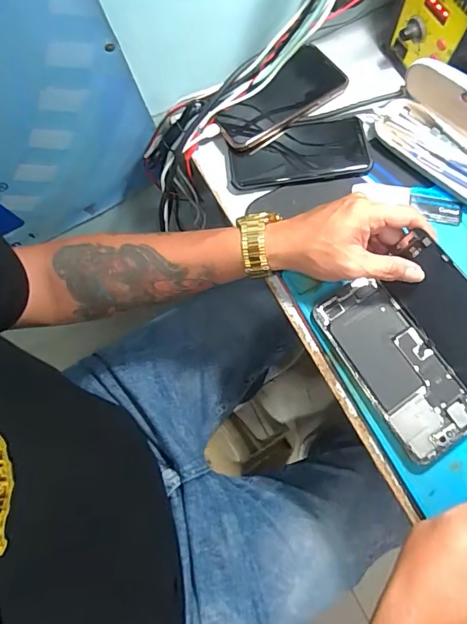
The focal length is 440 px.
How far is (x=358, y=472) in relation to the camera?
56.1 cm

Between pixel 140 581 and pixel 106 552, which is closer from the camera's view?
pixel 106 552

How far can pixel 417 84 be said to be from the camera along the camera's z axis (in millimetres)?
403

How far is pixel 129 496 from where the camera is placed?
447mm

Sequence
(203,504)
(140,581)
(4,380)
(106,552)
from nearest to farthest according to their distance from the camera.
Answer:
(4,380) → (106,552) → (140,581) → (203,504)

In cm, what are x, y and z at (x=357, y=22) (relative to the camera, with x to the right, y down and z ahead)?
(15.5, -36.1, 47.7)

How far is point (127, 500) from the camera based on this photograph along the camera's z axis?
1.441 feet

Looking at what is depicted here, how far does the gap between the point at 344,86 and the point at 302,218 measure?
0.636ft

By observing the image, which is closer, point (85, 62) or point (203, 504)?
point (85, 62)

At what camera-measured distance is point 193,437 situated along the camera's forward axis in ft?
1.886

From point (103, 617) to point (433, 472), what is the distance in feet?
0.882

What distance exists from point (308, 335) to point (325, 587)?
0.281m

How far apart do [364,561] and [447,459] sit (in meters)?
0.221

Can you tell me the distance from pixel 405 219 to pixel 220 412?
39.0 centimetres

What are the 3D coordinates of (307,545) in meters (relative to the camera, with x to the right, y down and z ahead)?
(0.086, 0.248, 0.532)

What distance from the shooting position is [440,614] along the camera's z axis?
11.99 inches

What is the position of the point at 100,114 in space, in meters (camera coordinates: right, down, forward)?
(-0.134, -0.202, 0.425)

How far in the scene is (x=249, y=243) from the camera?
15.45 inches

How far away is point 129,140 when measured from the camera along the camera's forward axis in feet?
1.586

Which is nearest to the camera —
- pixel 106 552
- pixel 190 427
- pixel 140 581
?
pixel 106 552

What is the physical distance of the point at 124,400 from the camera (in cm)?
57.8

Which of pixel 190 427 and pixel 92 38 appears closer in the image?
pixel 92 38

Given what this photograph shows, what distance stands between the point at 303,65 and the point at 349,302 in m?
0.280
